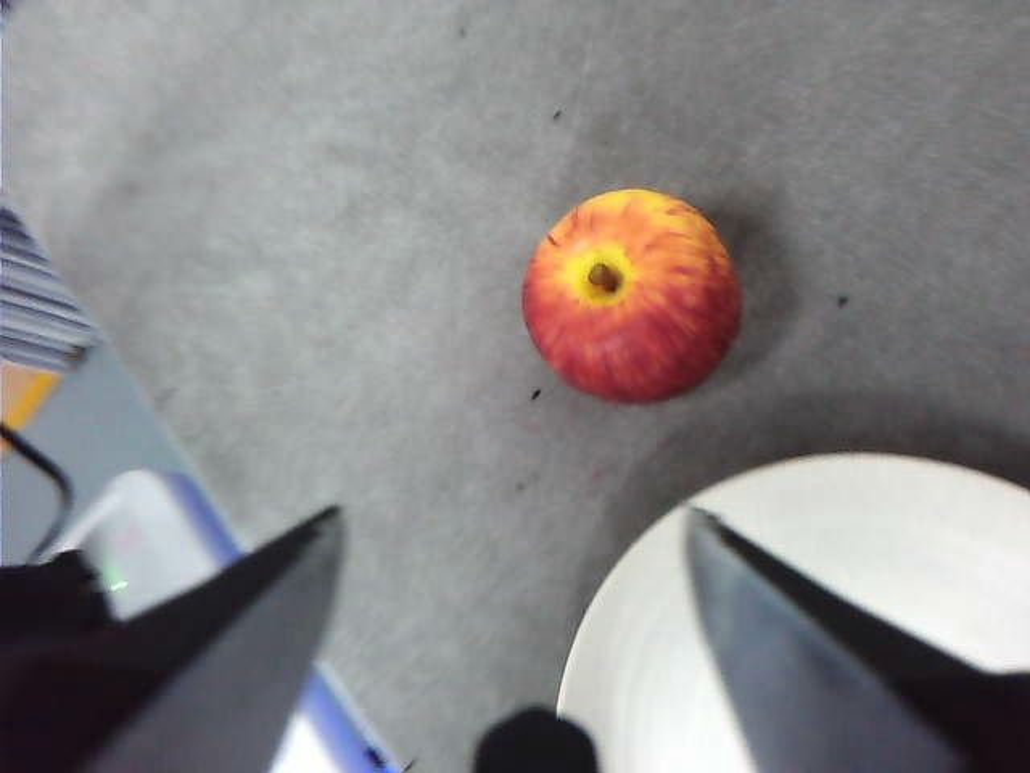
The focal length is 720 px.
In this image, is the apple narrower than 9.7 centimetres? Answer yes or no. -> yes
